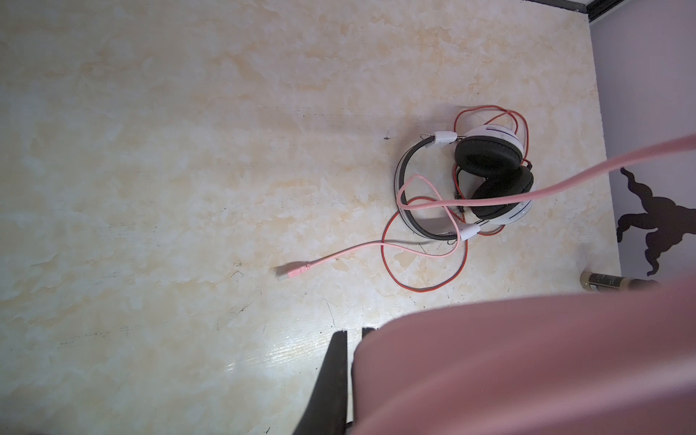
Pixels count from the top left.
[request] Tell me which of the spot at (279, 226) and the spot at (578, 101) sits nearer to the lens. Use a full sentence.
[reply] Of the spot at (279, 226) and the spot at (578, 101), the camera is closer to the spot at (279, 226).
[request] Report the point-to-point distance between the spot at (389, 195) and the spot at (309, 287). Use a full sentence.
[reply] Going straight from the spot at (389, 195) to the spot at (309, 287) covers 189 mm.
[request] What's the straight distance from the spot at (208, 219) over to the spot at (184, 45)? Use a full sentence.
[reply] The estimated distance from the spot at (184, 45) to the spot at (208, 219) is 229 mm.
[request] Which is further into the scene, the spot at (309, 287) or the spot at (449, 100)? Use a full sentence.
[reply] From the camera's viewpoint, the farther of the spot at (309, 287) and the spot at (449, 100) is the spot at (449, 100).
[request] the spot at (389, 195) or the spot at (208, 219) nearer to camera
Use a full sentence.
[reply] Looking at the spot at (389, 195) and the spot at (208, 219), the camera sits closer to the spot at (208, 219).
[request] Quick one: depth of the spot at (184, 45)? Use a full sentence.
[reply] The spot at (184, 45) lies at roughly 338 mm from the camera.
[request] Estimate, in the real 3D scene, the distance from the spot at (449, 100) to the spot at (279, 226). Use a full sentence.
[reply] In the real scene, the spot at (449, 100) and the spot at (279, 226) are separated by 374 mm, point to point.
